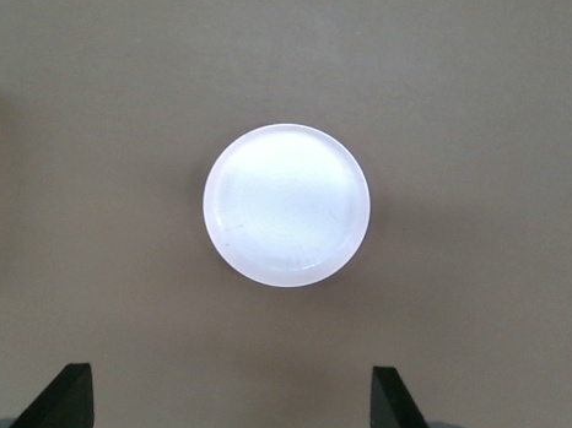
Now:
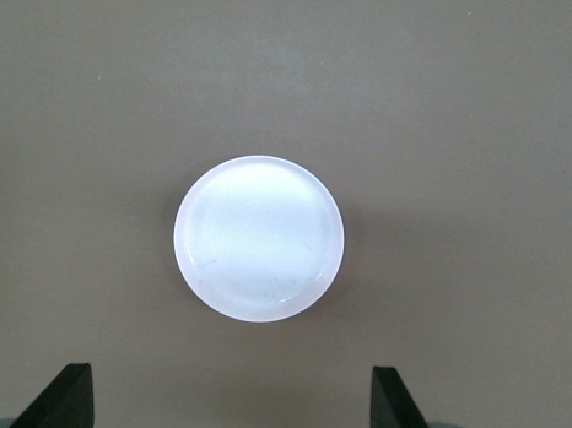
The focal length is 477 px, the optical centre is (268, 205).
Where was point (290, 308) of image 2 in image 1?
[312, 275]
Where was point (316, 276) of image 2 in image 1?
[339, 246]
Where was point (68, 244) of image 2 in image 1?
[101, 202]
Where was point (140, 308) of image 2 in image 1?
[167, 267]
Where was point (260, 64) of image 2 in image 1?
[297, 33]
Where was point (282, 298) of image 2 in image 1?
[306, 265]
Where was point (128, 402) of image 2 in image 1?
[151, 357]
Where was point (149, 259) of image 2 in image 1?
[178, 220]
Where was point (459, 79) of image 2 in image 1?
[496, 56]
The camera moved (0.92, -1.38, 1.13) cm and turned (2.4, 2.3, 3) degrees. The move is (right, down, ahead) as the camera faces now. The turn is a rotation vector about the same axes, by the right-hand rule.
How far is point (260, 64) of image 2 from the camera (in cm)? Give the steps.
Same point in image 1: (297, 33)
Lens distortion: small
With the camera's turn undone = (297, 33) rotated by (-2.4, -2.3, -3) degrees = (269, 55)
Disparity in x = 269 - 260 = 9 px, too small to triangulate
Depth ≈ 51.0 cm
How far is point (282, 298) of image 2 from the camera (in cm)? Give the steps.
Same point in image 1: (306, 265)
Lens distortion: small
With the camera's turn undone = (306, 265) rotated by (-2.4, -2.3, -3) degrees = (291, 284)
Disparity in y = 284 - 298 = -14 px
Pixels from centre = 284 - 205 = 79 px
Depth = (focal length * move down - pixels from centre * move ahead) / disparity = (477 * (-1.38) - 79 * 1.13) / (-14) = (-658.26 - 89.27) / (-14) = -747.53 / (-14) = 53.4 cm
